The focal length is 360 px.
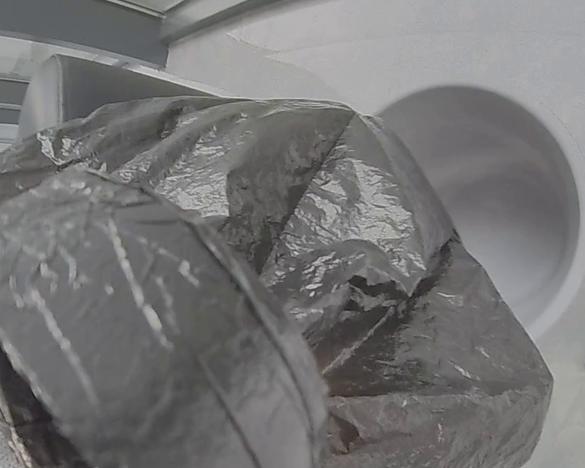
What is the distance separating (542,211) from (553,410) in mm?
256

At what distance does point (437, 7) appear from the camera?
496 mm

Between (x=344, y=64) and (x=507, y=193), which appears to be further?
(x=344, y=64)

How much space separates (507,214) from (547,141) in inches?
8.81

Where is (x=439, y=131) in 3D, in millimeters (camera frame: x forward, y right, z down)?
(343, 144, -103)

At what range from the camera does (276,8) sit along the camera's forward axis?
2.359ft

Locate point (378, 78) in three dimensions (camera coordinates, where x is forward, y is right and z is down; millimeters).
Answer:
(569, 139, -254)

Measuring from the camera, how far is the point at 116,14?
2.823ft

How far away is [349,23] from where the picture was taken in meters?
0.601

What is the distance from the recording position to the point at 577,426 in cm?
35.2

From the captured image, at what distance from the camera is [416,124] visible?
333mm

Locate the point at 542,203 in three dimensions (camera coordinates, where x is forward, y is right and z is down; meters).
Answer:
(0.394, 0.302, -0.046)

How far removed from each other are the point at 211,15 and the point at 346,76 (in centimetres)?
42.9

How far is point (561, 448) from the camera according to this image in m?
0.358

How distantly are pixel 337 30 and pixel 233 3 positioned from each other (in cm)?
29.2

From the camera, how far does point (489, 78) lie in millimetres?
452

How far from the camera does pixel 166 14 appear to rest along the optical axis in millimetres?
942

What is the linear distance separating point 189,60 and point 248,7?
261 mm

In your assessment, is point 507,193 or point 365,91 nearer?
point 507,193

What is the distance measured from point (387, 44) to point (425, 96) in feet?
1.073
